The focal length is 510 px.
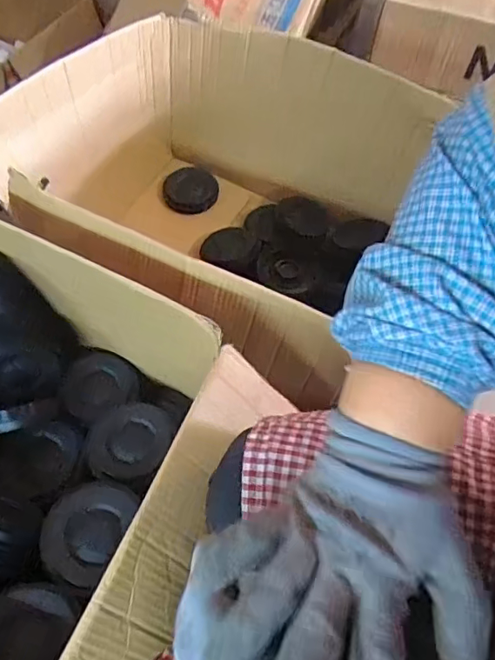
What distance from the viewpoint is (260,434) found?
0.41 meters

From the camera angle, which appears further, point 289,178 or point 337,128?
point 289,178

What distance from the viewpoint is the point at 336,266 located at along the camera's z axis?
1022mm

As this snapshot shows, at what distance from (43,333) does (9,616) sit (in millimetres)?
365

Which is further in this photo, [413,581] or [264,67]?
[264,67]

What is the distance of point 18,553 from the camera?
54.4cm

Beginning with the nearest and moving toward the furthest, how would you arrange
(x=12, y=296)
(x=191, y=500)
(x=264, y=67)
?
(x=191, y=500) → (x=12, y=296) → (x=264, y=67)

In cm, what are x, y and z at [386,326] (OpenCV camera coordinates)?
(7.5, -0.2, 28.2)

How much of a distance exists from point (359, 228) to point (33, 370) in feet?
2.25

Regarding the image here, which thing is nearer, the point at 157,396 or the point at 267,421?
the point at 267,421

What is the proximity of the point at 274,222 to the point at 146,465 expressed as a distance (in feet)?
2.00

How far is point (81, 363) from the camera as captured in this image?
75.0cm

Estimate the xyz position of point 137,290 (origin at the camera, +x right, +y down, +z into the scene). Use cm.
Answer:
(-13.1, -4.7, 60.1)

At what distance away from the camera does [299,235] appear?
3.496 feet

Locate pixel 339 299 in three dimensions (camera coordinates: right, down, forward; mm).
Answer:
(174, -59, 984)

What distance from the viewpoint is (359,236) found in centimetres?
104.2

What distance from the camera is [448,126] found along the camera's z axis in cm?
30.1

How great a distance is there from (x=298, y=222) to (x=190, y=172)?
0.860ft

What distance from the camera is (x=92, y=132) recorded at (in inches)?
38.60

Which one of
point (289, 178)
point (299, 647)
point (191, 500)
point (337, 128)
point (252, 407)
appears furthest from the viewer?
point (289, 178)

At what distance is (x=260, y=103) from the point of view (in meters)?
1.02

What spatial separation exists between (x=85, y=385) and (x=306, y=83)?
0.68 metres

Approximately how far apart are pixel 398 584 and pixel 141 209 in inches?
42.60
